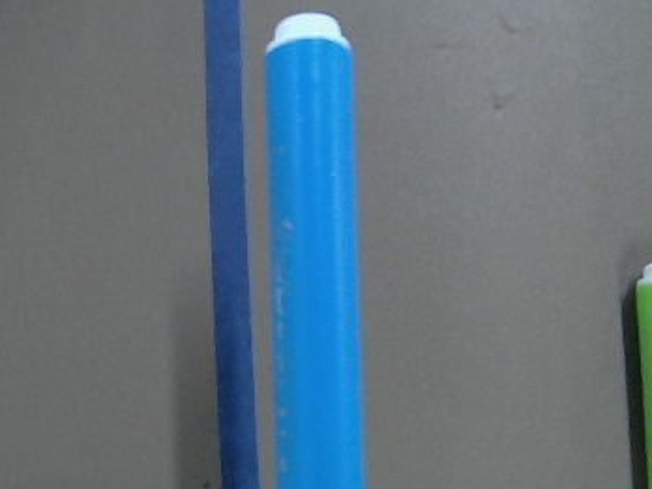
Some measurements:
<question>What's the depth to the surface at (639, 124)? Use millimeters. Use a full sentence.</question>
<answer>In camera coordinates, the surface at (639, 124) has a depth of 241 mm.</answer>
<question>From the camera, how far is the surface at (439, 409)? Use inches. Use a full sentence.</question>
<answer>In this image, the depth of the surface at (439, 409) is roughly 9 in.</answer>
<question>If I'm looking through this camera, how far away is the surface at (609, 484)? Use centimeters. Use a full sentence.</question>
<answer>From the viewpoint of this photo, the surface at (609, 484) is 22 cm away.</answer>
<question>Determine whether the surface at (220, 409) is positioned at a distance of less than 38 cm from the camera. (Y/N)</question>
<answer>Y</answer>
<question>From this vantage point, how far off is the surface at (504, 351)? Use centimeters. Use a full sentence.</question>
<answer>Measured from the camera, the surface at (504, 351) is 23 cm away.</answer>
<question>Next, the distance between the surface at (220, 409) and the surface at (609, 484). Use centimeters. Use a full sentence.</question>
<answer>The estimated distance from the surface at (609, 484) to the surface at (220, 409) is 10 cm.</answer>
